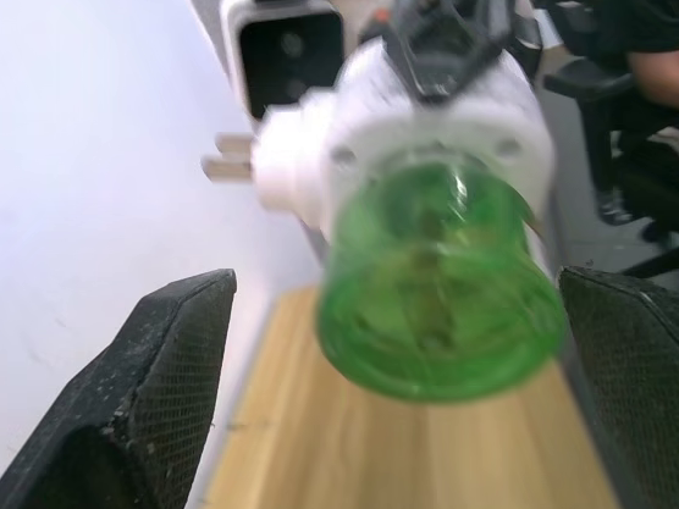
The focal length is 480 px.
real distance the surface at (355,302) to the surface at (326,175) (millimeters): 33
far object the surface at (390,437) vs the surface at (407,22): surface at (390,437)
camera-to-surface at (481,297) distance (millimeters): 90
